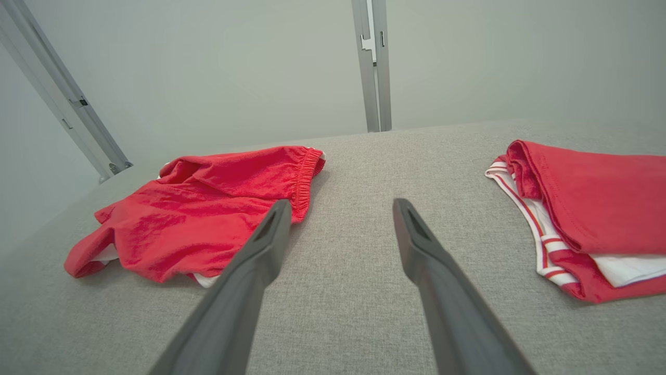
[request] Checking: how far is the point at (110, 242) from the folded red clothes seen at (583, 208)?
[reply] It's about 45.3 cm.
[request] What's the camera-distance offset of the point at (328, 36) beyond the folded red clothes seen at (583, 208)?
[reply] Depth difference is 43.8 cm.
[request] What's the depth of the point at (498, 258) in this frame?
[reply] The point at (498, 258) sits about 21.7 cm away.
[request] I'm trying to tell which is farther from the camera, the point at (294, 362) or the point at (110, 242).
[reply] That would be the point at (110, 242).
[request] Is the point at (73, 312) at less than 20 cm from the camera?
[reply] No.
